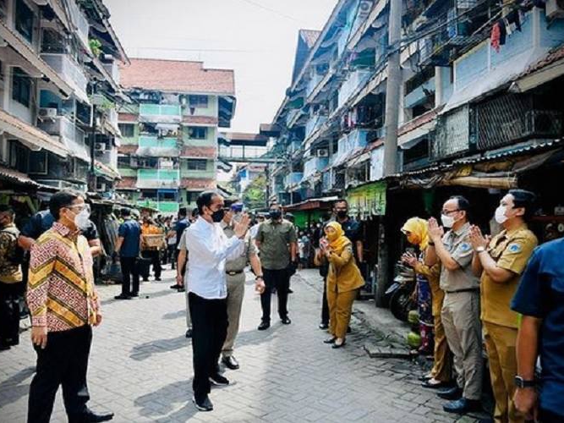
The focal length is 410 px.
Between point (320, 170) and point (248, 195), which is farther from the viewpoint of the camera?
point (248, 195)

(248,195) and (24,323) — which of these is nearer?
(24,323)

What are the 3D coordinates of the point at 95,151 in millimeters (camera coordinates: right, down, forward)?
(-12831, -4171, 28181)

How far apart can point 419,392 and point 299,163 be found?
35210 millimetres

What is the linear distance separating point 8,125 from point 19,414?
501 inches

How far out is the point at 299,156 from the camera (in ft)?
117

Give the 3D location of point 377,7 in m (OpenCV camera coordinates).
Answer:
(4.15, -8.88, 18.03)

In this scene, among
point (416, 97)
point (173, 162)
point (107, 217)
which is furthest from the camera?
point (173, 162)

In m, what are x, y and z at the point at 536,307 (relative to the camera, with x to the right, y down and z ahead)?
(1.32, 0.50, 2.16)

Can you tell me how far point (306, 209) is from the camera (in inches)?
727

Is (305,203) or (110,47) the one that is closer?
(305,203)

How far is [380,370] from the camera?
17.0 feet

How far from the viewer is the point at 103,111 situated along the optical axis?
90.4ft

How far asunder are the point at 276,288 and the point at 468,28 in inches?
417

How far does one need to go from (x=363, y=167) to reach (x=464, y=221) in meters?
17.7

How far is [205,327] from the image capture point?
3909 millimetres

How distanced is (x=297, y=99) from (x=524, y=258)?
3598 centimetres

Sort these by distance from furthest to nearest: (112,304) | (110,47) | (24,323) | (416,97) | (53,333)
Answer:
(110,47), (416,97), (112,304), (24,323), (53,333)

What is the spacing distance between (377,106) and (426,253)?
18.1m

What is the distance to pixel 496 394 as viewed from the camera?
11.2 ft

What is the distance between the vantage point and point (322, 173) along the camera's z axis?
28724 mm

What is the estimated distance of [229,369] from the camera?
5.08 m

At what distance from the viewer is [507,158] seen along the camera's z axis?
4.79 meters
